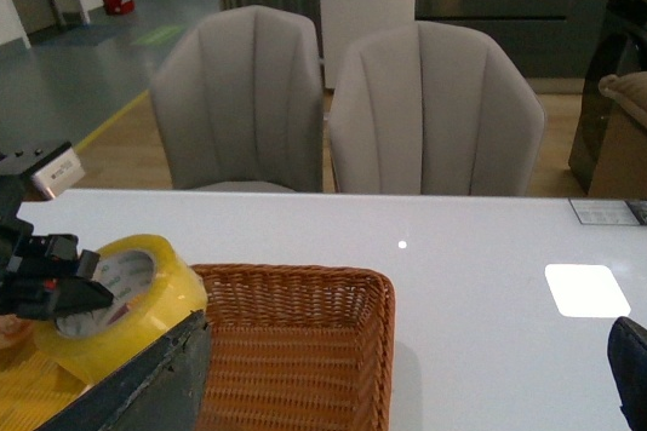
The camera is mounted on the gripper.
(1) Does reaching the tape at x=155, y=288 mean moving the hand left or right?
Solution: Left for the tape at x=155, y=288.
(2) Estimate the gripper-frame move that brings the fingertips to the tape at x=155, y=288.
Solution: It's 16.8 cm left, 15.3 cm down and 20.8 cm forward in the gripper's frame.
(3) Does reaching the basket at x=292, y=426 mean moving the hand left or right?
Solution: Left for the basket at x=292, y=426.
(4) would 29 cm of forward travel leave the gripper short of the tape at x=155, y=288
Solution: No
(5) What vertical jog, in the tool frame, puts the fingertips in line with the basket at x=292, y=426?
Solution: Go 31.5 cm down.
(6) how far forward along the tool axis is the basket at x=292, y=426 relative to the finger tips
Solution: It's 21.2 cm.
